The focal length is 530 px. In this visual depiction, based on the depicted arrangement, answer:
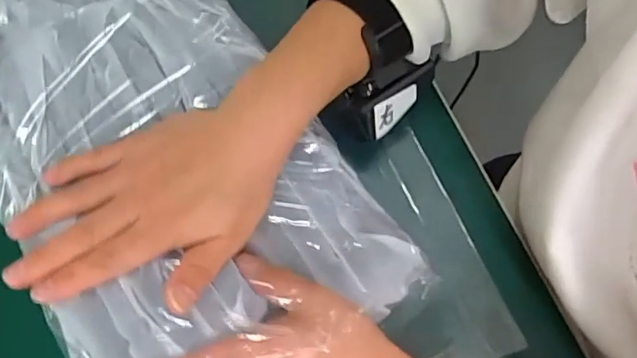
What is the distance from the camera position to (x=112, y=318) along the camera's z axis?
284mm

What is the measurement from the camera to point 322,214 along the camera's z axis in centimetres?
33.4

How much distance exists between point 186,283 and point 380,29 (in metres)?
0.182

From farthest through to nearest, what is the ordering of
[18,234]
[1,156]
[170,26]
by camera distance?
[170,26]
[1,156]
[18,234]

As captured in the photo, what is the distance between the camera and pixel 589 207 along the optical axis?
0.941 feet

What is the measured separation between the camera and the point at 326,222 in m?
0.332

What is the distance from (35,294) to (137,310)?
0.183ft

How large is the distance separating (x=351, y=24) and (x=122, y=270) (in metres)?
0.193

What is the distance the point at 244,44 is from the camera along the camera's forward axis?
355 mm

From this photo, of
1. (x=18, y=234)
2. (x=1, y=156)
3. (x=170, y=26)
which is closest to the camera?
(x=18, y=234)

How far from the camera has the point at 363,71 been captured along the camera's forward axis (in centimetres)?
32.7

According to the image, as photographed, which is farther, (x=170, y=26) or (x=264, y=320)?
(x=170, y=26)

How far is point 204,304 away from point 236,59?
6.32 inches

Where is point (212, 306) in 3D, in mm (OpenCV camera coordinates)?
(-62, 74, 296)

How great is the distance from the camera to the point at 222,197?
0.293 m

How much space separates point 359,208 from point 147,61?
16.9 centimetres

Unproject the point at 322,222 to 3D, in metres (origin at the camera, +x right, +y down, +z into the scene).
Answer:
(0.001, 0.028, 0.332)

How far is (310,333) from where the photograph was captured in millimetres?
291

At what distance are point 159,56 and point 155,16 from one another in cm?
2.8

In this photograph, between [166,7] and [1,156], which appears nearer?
[1,156]

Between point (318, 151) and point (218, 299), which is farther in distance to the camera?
point (318, 151)

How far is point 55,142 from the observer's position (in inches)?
12.26

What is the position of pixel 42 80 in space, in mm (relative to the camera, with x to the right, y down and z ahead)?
(-178, -63, 331)
